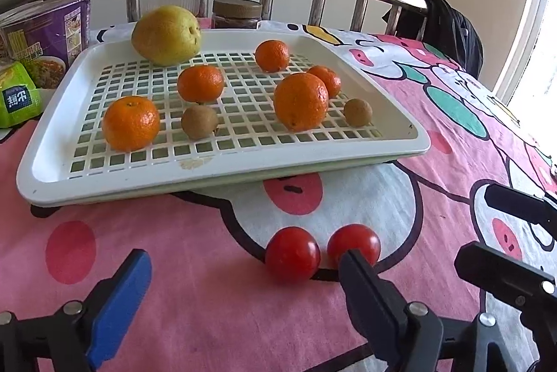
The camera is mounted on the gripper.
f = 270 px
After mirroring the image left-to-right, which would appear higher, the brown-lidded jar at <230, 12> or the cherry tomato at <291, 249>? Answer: the brown-lidded jar
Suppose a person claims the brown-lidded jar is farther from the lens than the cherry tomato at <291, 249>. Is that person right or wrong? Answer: right
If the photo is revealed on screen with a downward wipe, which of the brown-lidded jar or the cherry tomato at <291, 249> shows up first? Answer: the brown-lidded jar
